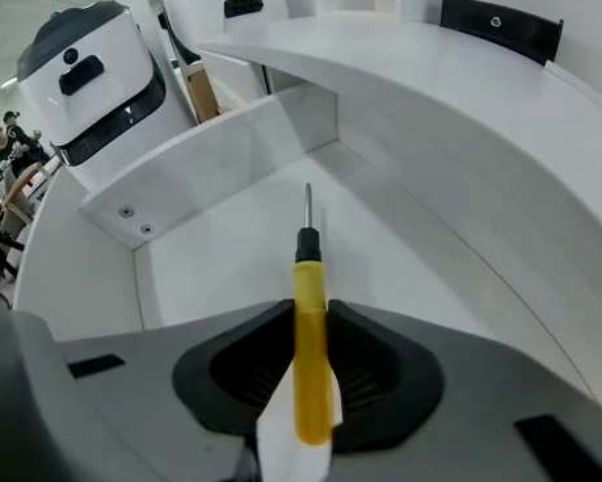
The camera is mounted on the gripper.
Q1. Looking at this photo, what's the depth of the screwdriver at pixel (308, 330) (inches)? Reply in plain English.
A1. The screwdriver at pixel (308, 330) lies at roughly 4.1 in from the camera.

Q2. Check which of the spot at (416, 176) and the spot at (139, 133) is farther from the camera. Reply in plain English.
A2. As for the spot at (416, 176) and the spot at (139, 133), the farther away is the spot at (139, 133).

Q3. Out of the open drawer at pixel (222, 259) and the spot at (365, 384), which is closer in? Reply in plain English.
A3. Out of the open drawer at pixel (222, 259) and the spot at (365, 384), closest to the camera is the spot at (365, 384).

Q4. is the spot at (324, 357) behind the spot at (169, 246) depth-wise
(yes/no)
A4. no

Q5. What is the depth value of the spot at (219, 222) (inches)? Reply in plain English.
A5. Relative to the camera, the spot at (219, 222) sits at a depth of 7.3 in.

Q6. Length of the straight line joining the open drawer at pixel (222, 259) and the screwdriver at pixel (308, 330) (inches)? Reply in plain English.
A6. From the open drawer at pixel (222, 259) to the screwdriver at pixel (308, 330) it is 3.9 in.

